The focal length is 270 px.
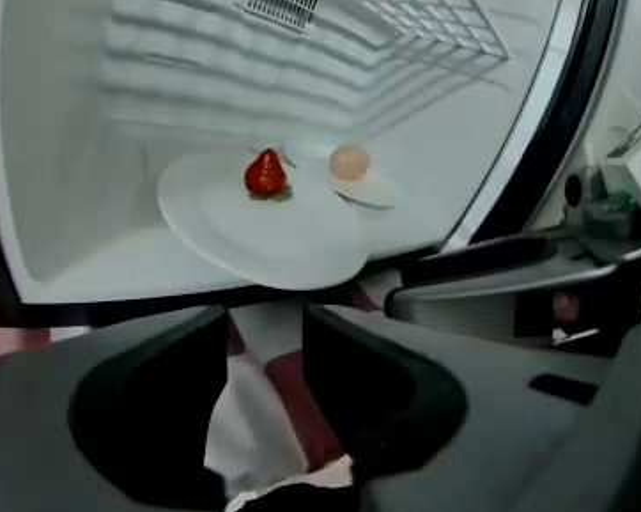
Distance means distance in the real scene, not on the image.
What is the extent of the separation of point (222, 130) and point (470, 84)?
0.295 metres

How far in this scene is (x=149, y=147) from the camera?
185 mm

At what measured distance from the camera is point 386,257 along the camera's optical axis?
255 millimetres

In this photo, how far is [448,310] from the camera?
142mm

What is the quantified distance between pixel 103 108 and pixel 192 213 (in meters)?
0.175

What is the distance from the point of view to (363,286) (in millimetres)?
275

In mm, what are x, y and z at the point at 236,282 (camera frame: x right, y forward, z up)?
(-47, 150, -16)

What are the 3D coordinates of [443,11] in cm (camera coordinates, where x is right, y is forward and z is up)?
(12.4, 17.1, 20.5)

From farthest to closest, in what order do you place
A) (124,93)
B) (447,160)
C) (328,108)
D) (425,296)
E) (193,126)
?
(328,108) → (447,160) → (193,126) → (124,93) → (425,296)

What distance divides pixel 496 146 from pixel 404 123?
11.8 centimetres

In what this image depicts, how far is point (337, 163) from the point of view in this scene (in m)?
0.284

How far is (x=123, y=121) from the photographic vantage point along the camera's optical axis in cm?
19.2

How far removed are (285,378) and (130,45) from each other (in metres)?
0.303

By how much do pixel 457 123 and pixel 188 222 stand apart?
301 mm

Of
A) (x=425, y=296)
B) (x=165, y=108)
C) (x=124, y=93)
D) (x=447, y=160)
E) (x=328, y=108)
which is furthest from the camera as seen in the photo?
(x=328, y=108)

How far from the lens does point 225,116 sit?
0.860 ft

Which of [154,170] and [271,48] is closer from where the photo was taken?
[154,170]

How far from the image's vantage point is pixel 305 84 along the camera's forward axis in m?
0.289

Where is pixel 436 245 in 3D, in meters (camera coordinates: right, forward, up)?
(0.139, 0.322, 0.009)

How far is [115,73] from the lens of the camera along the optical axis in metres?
0.161

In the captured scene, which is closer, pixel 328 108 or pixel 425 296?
pixel 425 296

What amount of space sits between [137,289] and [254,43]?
26.7 centimetres

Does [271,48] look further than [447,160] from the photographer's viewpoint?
No
